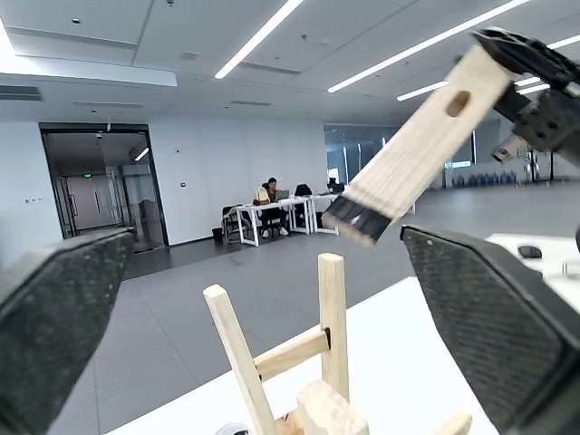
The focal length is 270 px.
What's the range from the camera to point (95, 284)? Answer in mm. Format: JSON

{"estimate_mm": 82}

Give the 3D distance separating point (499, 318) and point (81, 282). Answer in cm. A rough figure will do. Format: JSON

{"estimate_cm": 11}

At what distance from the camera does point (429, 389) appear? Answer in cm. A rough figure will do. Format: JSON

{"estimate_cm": 46}

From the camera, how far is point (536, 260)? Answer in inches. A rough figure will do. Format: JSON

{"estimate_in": 33}

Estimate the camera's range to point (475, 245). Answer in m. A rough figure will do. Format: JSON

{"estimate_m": 0.07}

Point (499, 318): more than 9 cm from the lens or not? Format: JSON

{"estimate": false}

